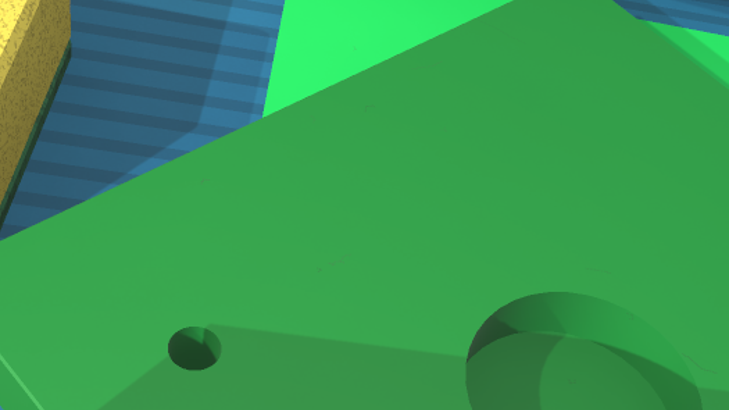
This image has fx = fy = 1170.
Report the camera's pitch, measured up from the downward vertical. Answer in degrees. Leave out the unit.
43
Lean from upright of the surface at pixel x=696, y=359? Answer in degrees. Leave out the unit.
90
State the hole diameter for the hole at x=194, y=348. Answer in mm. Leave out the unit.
10
